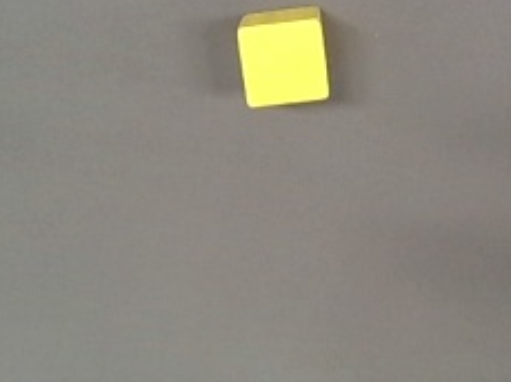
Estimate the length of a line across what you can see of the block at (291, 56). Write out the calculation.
Real size ~ 5.1 cm
Opposite edges: (241, 63), (327, 52)
Apparent size = sqrt((327 - 241)**2 + (63 - 52)**2) = 87 px
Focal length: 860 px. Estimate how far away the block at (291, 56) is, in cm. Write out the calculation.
Distance from the camera = focal length * real size / apparent size = 860 * 5.1 / 87 = 50.4 cm
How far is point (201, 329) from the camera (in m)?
0.613
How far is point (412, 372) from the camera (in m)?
0.622
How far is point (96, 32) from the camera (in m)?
0.555
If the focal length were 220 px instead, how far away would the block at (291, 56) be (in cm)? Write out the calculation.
Distance from the camera = focal length * real size / apparent size = 220 * 5.1 / 87 = 12.9 cm
